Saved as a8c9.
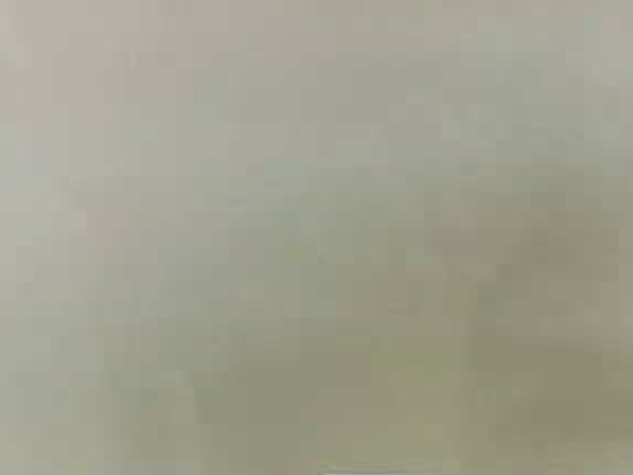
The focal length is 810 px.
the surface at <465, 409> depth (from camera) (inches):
7.0
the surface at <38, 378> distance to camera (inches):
8.1
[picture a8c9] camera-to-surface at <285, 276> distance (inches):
7.2
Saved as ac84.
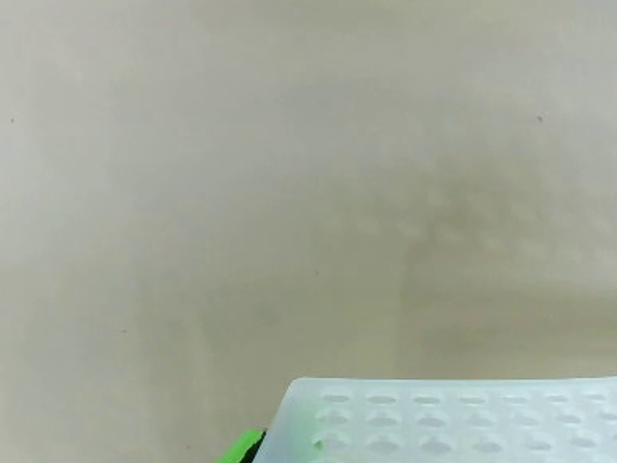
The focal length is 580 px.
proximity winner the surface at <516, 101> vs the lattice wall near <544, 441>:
lattice wall near <544, 441>
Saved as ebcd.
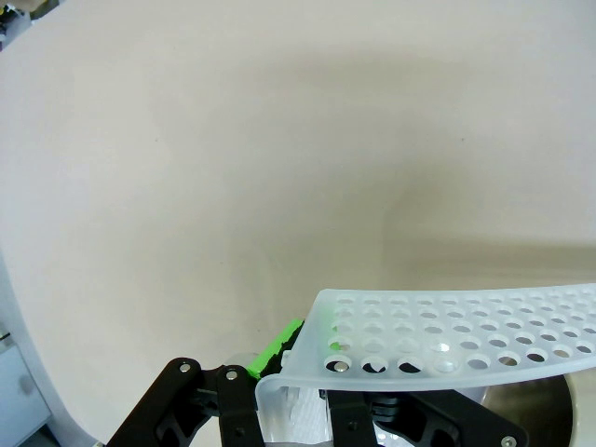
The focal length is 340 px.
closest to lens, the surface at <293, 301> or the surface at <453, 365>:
surface at <453, 365>
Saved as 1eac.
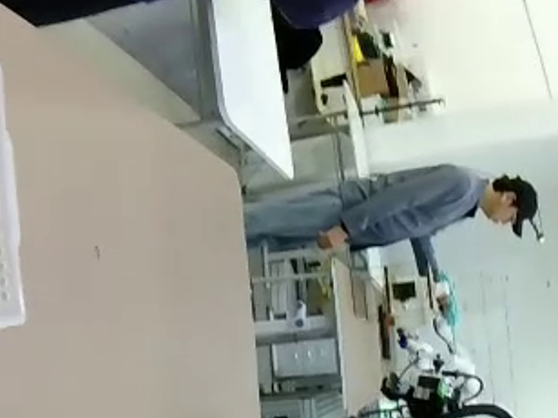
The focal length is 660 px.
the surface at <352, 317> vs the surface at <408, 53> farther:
surface at <408, 53>
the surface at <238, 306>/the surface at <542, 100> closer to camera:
surface at <238, 306>
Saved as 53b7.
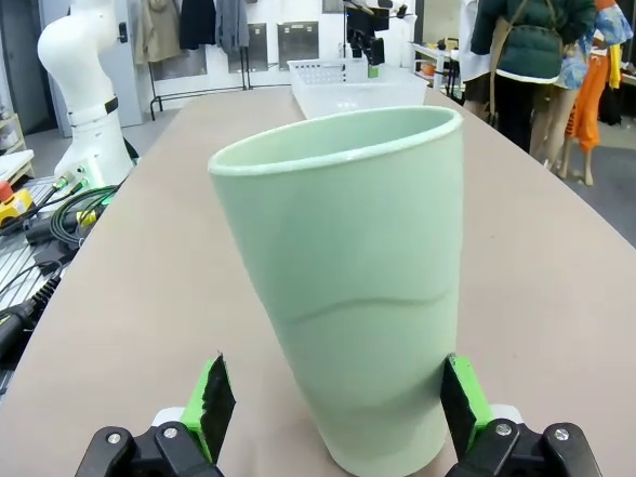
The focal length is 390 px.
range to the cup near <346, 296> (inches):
3.9
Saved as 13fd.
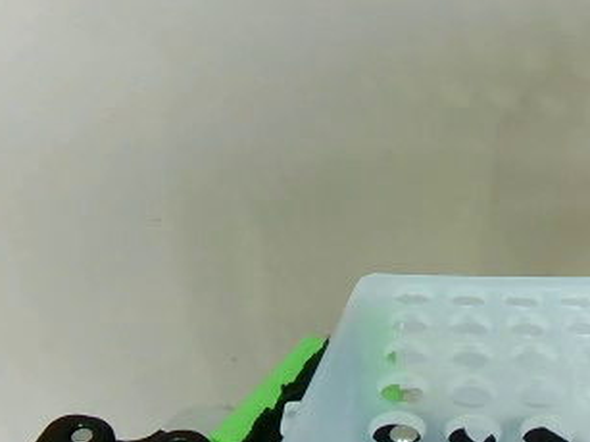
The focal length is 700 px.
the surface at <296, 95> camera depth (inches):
7.2
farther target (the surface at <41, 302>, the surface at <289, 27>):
surface at <41, 302>
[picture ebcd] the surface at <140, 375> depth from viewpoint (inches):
11.1
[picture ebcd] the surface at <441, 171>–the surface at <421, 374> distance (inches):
4.1
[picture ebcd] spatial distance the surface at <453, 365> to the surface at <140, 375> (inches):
11.6
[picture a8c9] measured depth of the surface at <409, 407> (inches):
7.1
